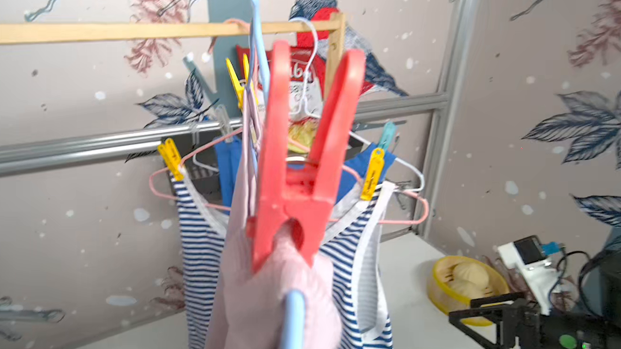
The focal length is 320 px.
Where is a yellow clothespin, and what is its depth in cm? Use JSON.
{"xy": [375, 167], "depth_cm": 37.2}
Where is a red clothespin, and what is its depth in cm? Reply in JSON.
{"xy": [280, 207], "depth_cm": 9.4}
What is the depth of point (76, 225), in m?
0.650
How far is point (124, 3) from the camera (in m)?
0.554
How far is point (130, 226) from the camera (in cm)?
70.4
